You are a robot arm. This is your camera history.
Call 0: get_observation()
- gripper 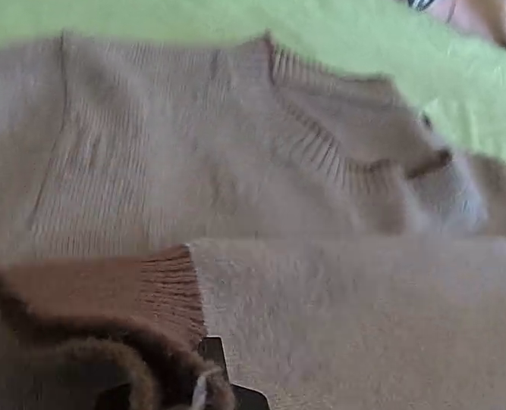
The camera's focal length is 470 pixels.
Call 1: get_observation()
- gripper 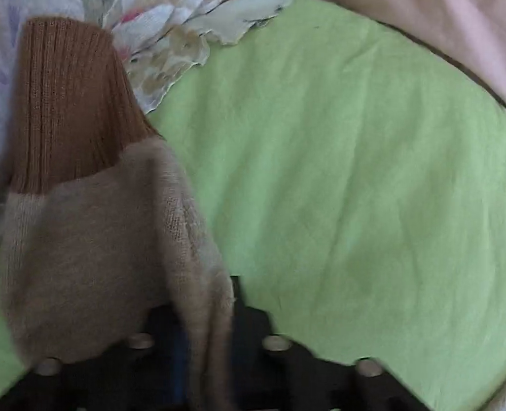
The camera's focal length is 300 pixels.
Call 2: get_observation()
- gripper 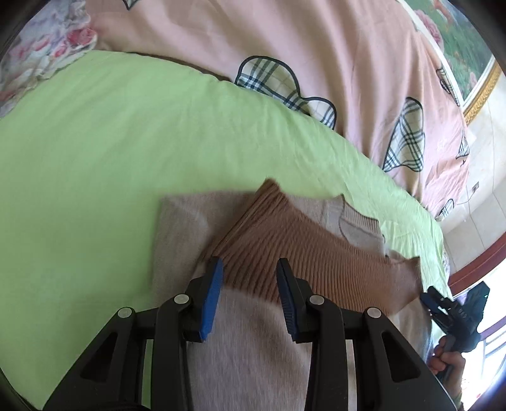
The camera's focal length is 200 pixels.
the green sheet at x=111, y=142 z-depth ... 5.0 inches
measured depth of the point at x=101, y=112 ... 5.1 inches
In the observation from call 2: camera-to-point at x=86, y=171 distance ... 4.3 inches
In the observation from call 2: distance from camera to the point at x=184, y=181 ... 5.9 inches
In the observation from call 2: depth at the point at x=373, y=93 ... 9.3 inches
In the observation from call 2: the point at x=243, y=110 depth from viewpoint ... 9.0 inches
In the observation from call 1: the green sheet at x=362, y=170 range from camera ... 5.4 inches
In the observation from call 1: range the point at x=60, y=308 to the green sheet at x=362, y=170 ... 5.6 inches
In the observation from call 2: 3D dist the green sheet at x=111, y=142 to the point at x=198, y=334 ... 6.2 inches
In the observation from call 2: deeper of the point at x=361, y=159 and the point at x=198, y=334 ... the point at x=361, y=159
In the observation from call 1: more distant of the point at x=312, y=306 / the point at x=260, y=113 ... the point at x=260, y=113
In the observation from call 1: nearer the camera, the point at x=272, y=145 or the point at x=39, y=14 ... the point at x=39, y=14
